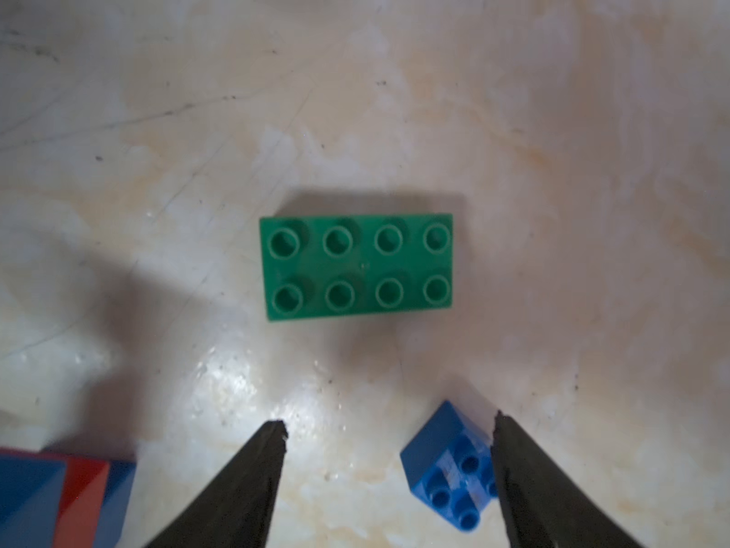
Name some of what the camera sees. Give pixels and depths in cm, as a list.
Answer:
- eight-stud brick (356, 266): 10.3 cm
- small brick (453, 468): 11.8 cm

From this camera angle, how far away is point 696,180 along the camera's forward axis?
136 mm

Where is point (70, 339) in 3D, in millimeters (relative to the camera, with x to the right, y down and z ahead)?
(-102, 21, 114)

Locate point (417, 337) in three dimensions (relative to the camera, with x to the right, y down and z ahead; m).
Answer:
(0.023, 0.025, 0.130)

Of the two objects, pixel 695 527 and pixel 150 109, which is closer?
pixel 150 109

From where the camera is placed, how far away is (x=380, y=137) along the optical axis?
117 mm

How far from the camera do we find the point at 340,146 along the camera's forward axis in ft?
0.379

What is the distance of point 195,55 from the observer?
10.6 cm

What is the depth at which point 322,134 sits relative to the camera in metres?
0.114

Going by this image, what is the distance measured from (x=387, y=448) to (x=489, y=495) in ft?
0.142

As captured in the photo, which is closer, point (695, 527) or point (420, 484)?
point (420, 484)

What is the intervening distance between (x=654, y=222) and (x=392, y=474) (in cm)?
16.4

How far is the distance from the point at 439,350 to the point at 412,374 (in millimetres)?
15

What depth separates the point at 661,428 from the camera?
0.505 ft

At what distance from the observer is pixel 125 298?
0.114 meters

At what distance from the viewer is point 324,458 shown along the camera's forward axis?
132 millimetres

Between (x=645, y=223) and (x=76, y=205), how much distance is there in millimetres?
230

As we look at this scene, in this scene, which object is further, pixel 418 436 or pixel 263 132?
pixel 418 436
